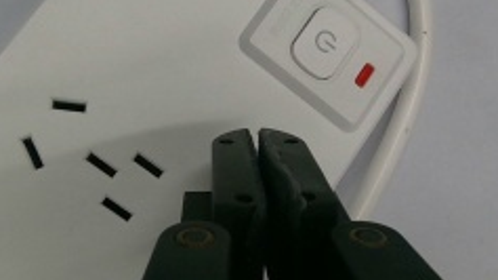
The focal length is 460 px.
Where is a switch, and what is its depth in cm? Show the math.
Pixel: (322, 45)
Edge pixels: (303, 69), (344, 18)
Apparent span = sqrt((344 - 303)**2 + (69 - 18)**2) = 65 px
True span ~ 1.8 cm
Depth = focal length * true span / apparent span = 460 * 1.8 / 65 = 12.7 cm
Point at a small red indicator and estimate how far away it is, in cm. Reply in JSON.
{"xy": [366, 72], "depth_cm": 12.0}
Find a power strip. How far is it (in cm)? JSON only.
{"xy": [175, 51], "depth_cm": 11.3}
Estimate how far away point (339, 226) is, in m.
0.077
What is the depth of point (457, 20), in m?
0.156
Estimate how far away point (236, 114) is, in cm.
11.5
